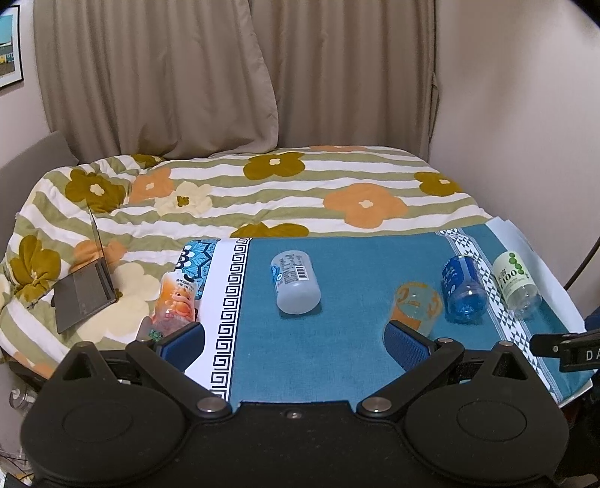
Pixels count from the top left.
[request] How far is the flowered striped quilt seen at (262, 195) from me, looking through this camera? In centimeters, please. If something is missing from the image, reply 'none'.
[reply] Around 101.2 centimetres
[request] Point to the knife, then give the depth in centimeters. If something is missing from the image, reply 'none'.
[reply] none
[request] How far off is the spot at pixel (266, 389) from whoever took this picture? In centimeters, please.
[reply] Around 30.8 centimetres
